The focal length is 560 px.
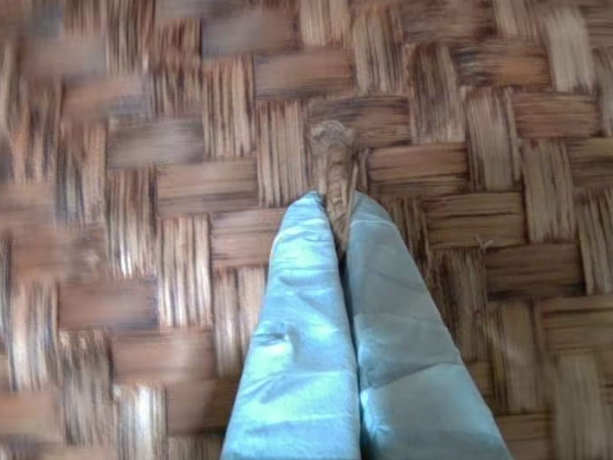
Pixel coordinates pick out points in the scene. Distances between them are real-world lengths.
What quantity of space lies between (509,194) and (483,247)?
0.015m

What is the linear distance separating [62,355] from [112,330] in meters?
0.014

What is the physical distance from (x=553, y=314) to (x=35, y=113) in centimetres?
13.9

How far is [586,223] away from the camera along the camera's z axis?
0.137 meters

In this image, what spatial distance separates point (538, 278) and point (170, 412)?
9.2cm

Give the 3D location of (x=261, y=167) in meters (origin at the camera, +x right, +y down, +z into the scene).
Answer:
(-0.011, -0.015, 0.136)

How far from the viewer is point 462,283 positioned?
0.435 ft

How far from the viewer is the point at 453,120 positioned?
139 mm

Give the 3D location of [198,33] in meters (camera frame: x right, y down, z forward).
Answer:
(-0.028, -0.051, 0.144)

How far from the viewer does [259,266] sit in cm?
13.3

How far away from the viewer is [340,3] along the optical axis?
14.5 centimetres

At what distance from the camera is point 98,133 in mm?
140

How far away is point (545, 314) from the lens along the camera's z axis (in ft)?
0.435

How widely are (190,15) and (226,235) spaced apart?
0.060 metres

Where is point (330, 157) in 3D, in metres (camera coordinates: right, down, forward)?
(0.006, -0.018, 0.136)

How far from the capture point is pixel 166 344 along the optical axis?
0.131m

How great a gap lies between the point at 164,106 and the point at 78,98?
0.024 metres

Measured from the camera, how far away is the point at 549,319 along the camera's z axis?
0.132 meters
